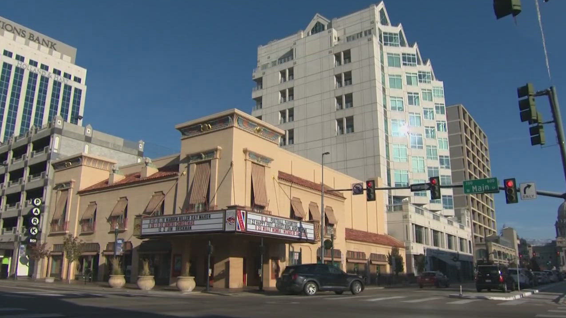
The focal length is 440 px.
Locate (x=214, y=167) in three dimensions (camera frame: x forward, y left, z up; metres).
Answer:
(29.43, 4.59, -0.57)

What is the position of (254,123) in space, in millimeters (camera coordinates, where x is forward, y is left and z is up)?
(31041, 2040, 2474)

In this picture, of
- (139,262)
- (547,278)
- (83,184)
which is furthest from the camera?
(547,278)

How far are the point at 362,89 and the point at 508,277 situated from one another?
1330 inches

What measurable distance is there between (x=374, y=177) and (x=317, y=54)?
20.7 m

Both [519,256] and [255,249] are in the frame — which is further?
[519,256]

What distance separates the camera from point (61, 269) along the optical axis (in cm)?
3796

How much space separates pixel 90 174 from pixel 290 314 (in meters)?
33.5

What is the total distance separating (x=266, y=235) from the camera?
2759 cm

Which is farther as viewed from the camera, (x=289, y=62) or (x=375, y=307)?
(x=289, y=62)

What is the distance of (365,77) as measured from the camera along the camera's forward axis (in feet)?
192

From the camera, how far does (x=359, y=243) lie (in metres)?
41.2

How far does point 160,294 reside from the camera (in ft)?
69.9

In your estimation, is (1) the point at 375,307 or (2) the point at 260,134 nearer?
(1) the point at 375,307

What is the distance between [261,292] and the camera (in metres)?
25.8

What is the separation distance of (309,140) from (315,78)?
904 centimetres

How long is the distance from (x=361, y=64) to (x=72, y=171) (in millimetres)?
38007

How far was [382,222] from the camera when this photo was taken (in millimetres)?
49324

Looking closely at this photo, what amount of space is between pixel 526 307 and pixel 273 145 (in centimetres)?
2074

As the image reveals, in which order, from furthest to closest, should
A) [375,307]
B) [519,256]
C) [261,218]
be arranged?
[519,256]
[261,218]
[375,307]

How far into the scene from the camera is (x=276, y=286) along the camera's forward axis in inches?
1078

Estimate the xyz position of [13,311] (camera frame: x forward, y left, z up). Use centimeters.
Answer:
(996, 636, -362)

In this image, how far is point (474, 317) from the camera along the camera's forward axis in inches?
460
